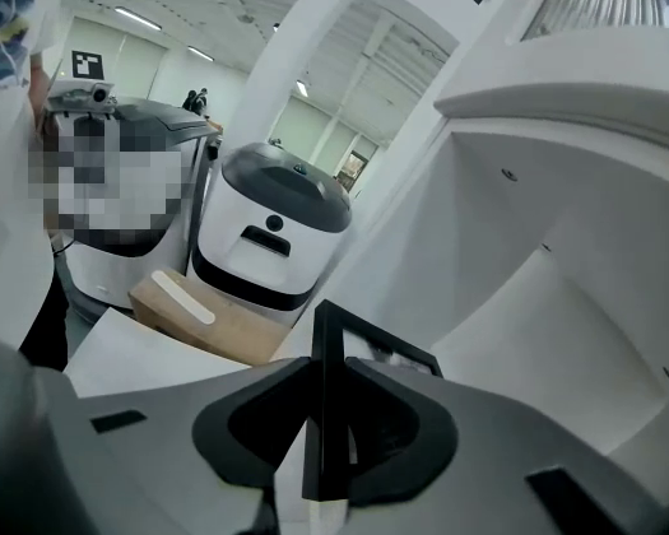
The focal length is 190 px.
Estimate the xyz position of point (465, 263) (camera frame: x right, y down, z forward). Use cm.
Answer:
(15.4, -0.6, 20.3)

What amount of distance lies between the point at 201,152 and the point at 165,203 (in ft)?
0.958

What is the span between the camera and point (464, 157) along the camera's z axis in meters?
0.133

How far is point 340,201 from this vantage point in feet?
2.054

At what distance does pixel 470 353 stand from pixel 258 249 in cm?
61.2

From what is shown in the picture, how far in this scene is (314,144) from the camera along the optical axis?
430.8cm

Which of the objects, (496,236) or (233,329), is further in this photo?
(233,329)

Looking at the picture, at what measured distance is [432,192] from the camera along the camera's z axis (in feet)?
0.502

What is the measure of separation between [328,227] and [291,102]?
16.563 ft

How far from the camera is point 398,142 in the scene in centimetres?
96.9

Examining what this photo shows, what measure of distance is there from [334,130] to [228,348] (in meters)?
5.083

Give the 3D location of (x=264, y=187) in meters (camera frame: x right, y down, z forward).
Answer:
(-0.199, -0.229, 0.511)

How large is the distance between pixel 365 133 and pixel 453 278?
5.051 m

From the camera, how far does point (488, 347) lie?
223mm

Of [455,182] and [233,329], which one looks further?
[233,329]

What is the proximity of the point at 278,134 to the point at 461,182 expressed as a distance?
537.2 cm

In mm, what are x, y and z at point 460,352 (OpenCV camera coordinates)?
(197, 131, 257)

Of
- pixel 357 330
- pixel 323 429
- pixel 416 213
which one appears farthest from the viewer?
pixel 416 213

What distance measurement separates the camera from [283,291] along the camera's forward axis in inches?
27.93

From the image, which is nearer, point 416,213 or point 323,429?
point 323,429

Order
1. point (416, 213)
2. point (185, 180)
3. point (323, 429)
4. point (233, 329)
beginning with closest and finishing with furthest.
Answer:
point (323, 429), point (416, 213), point (233, 329), point (185, 180)

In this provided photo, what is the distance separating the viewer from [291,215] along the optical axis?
0.557 meters

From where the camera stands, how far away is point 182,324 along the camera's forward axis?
409 mm
